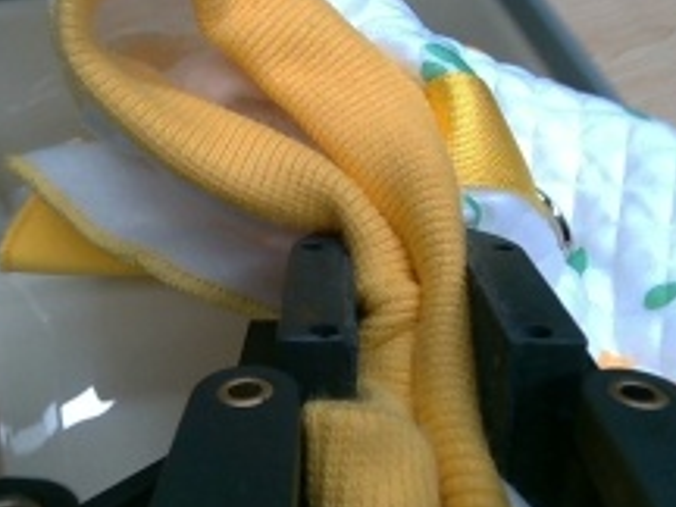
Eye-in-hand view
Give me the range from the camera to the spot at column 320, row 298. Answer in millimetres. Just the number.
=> 87
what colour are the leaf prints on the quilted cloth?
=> Green
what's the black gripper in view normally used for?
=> It's used to grasp and hold objects.
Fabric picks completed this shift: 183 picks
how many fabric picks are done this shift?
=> 183 picks have been completed this shift.
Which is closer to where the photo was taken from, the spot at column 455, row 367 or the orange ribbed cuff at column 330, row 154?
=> spot at column 455, row 367
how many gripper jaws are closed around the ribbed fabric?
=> Two jaws
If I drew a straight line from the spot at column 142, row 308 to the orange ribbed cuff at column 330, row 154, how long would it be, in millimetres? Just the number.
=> 140
